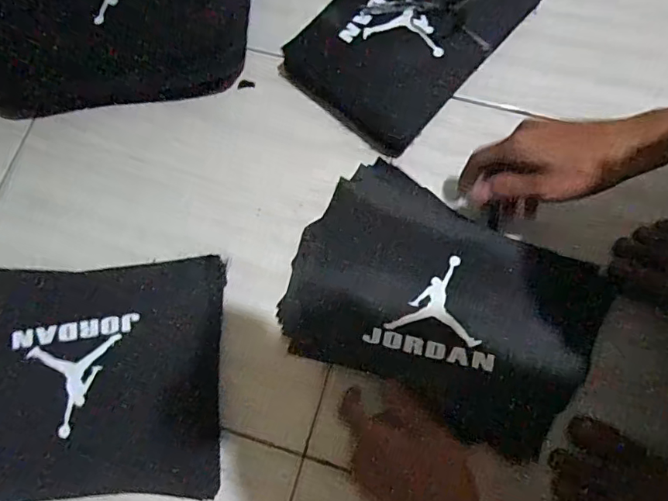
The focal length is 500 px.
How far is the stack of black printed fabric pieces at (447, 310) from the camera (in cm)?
47.5
